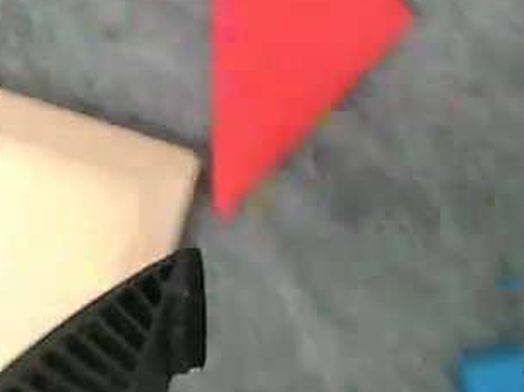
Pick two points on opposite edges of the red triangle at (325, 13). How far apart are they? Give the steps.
Real span ≈ 5.2 cm
Edges: (209, 13), (411, 13)
Apparent span = 411 - 209 = 202 px
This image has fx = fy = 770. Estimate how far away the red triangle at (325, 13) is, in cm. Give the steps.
Depth = focal length · real span / apparent span = 770 · 5.2 / 202 = 19.8 cm
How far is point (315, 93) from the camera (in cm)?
19.4
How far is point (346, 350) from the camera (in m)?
0.19
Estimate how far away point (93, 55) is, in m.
0.19
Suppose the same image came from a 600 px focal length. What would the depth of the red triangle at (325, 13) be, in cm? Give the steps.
Depth = focal length · real span / apparent span = 600 · 5.2 / 202 = 15.4 cm
